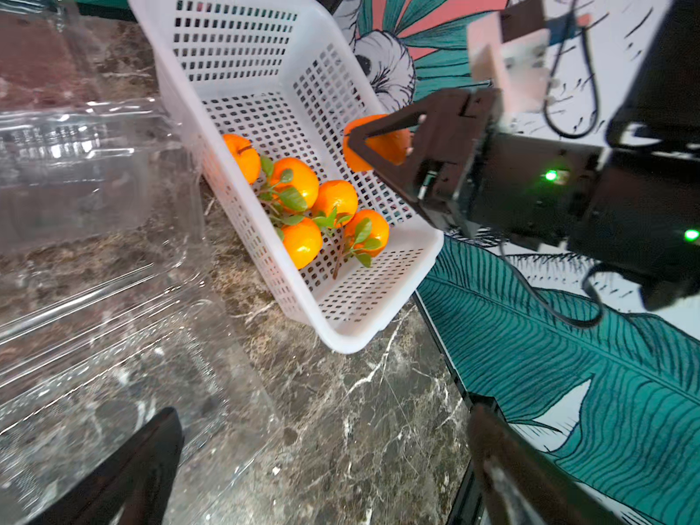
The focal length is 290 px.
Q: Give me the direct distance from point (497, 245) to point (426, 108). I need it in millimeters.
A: approx 359 millimeters
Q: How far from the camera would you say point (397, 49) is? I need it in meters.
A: About 0.46 meters.
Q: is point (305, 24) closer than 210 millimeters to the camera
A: no
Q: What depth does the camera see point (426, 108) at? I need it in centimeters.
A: About 18 centimeters.
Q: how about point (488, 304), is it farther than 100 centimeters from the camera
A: no
